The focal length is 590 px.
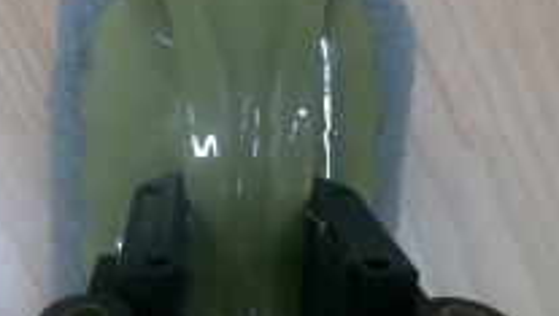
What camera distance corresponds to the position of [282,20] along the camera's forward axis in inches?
3.87

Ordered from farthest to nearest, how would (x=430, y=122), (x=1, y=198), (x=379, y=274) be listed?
(x=430, y=122), (x=1, y=198), (x=379, y=274)

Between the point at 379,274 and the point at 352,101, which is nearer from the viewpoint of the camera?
the point at 379,274

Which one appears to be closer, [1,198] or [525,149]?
[1,198]

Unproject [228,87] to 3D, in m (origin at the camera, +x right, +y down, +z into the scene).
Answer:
(-0.009, -0.011, 0.095)

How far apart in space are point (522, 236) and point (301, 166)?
14.1 cm

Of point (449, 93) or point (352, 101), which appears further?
point (449, 93)

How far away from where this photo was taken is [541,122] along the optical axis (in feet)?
0.70

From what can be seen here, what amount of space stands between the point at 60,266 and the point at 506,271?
0.486ft

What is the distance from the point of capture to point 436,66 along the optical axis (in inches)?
7.80

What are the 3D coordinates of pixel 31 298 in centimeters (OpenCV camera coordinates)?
(-7.2, 4.1, 15.9)

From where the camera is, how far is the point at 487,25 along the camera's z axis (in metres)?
0.20

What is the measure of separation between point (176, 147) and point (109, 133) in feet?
0.06

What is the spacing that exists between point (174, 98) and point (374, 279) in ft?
0.15

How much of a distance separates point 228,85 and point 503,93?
13.8 cm

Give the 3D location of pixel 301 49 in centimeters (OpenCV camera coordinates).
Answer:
(0.3, -1.7, 9.9)

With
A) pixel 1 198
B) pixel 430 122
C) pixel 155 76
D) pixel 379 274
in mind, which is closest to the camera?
pixel 379 274

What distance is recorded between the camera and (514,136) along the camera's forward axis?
0.21 meters

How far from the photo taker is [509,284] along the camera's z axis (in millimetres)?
212

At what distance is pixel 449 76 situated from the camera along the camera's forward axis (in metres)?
0.20

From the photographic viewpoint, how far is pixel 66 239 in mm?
160

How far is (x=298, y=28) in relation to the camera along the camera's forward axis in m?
0.10
